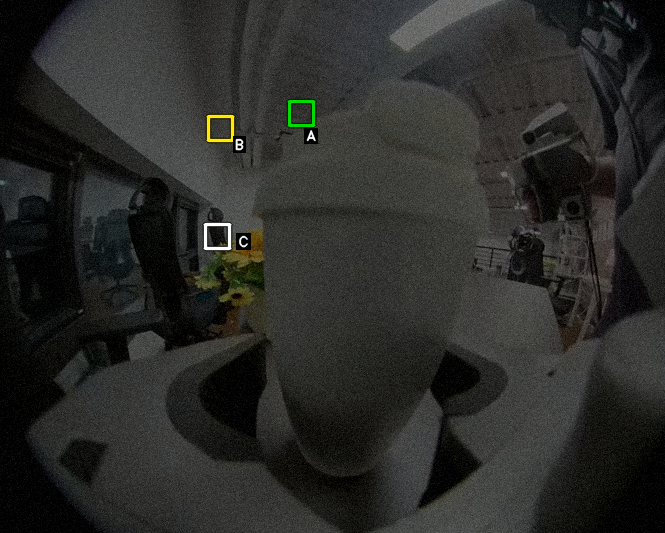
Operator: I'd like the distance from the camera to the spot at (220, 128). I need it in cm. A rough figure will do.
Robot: About 197 cm
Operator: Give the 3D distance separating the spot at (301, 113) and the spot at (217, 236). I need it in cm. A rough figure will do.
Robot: About 238 cm
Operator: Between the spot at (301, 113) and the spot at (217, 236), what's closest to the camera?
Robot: The spot at (217, 236)
